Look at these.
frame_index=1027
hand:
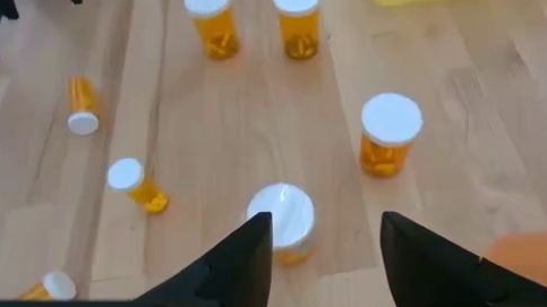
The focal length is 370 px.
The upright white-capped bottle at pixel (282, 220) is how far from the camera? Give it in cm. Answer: Around 24.0 cm
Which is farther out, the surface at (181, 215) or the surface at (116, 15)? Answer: The surface at (116, 15)
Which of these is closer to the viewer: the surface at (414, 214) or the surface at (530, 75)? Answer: The surface at (414, 214)
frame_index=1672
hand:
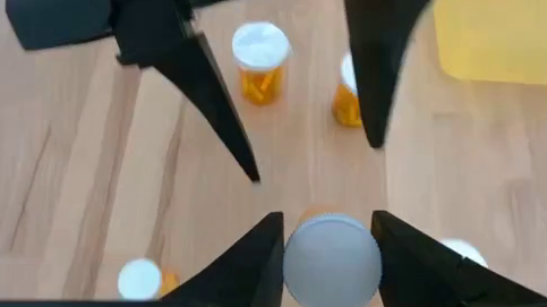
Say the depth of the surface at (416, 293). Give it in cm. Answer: Around 7.2 cm
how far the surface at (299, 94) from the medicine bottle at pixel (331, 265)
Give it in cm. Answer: Around 27.6 cm
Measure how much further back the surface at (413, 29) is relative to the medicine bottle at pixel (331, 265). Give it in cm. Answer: Around 5.5 cm
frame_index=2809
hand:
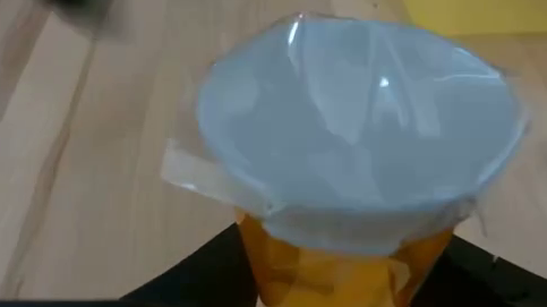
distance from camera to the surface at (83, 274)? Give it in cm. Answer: Around 18.7 cm
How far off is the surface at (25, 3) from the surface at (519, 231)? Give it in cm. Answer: Around 40.5 cm
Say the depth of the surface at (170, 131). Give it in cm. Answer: Around 23.8 cm
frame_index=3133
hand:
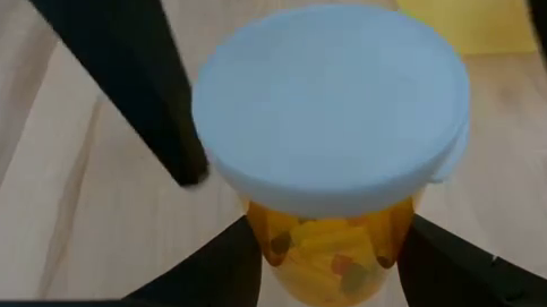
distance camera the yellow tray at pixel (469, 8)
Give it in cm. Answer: Around 26.5 cm
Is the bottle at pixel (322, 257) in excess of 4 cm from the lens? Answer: Yes
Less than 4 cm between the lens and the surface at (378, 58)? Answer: No
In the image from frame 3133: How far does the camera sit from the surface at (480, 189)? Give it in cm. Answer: Around 22.4 cm
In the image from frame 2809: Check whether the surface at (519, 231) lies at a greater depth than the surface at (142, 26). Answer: No
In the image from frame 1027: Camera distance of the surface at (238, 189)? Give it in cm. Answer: Around 32.9 cm
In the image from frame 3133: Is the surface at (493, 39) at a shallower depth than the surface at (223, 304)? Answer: No
